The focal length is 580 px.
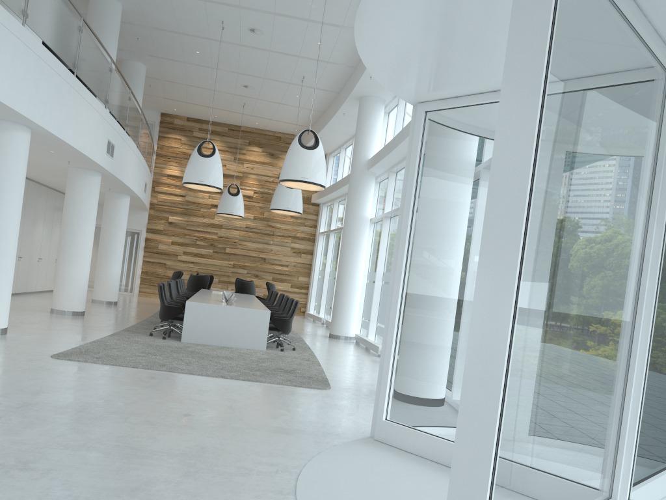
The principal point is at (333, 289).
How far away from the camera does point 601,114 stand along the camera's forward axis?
2.12 meters

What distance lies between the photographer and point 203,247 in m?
21.2

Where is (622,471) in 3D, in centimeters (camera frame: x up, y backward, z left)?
(-63, -202, -101)

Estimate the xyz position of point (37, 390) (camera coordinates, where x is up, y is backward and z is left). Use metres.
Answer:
(-0.97, -5.54, 2.84)

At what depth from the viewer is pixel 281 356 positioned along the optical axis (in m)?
10.0

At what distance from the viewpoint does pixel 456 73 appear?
4.47 metres

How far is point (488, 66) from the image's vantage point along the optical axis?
428 cm

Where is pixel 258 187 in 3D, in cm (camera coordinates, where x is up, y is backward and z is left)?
(381, -2141, 276)

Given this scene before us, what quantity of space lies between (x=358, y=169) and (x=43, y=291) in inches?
402

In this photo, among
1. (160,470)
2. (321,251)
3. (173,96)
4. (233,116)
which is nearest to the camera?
(160,470)

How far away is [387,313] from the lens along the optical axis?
5.40m

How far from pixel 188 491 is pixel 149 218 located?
18684mm

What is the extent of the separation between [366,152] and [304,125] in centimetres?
641

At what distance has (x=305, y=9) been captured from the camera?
11.4 meters

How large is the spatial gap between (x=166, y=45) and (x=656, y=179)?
572 inches

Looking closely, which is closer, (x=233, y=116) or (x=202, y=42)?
(x=202, y=42)

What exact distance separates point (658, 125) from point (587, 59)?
1.21ft

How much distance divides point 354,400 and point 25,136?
615 centimetres

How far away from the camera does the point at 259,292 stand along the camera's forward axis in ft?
70.7

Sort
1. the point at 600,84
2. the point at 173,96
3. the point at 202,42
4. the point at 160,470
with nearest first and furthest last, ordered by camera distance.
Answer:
the point at 600,84, the point at 160,470, the point at 202,42, the point at 173,96

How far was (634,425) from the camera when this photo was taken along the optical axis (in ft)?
6.59

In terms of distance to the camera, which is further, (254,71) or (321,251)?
(321,251)

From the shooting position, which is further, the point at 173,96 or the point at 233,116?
the point at 233,116
